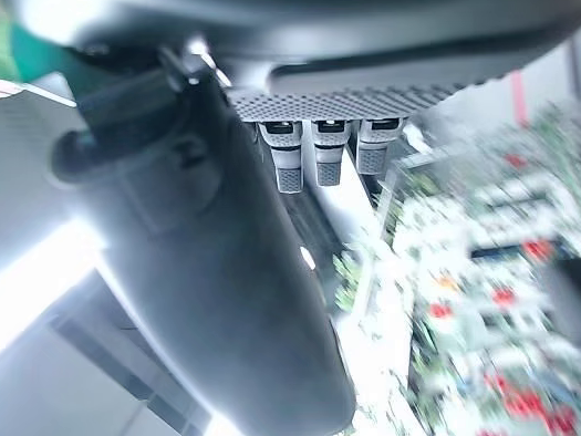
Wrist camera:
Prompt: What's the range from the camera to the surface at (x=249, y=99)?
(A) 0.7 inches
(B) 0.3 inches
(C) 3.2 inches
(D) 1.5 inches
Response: (C)

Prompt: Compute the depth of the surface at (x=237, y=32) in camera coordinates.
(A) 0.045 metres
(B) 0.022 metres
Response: (A)

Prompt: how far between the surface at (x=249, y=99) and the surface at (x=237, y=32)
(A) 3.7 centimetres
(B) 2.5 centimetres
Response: (A)

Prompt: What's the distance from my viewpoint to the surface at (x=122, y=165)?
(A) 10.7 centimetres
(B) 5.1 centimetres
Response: (B)

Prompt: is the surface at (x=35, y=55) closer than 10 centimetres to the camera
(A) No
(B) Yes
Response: (B)

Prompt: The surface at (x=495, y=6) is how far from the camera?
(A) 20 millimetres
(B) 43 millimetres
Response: (B)

